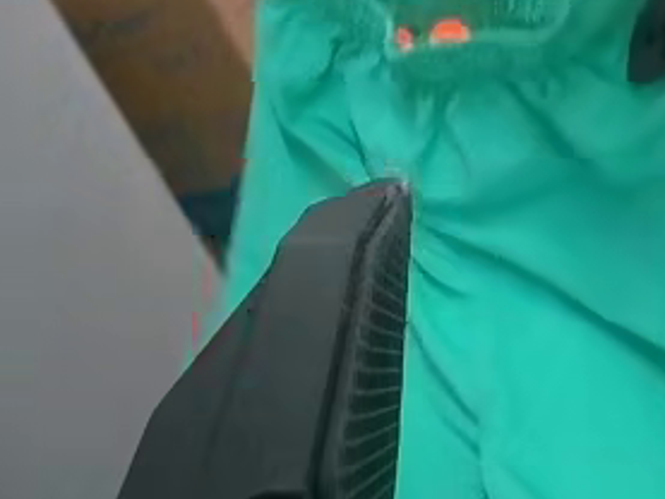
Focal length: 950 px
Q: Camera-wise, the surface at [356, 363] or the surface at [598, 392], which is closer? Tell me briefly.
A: Pretty sure it's the surface at [356, 363].
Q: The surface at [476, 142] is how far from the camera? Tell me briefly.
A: Approximately 0.392 meters.
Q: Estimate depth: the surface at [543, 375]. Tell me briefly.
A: Around 0.365 meters.
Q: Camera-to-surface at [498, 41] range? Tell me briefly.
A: It's about 0.378 meters away.
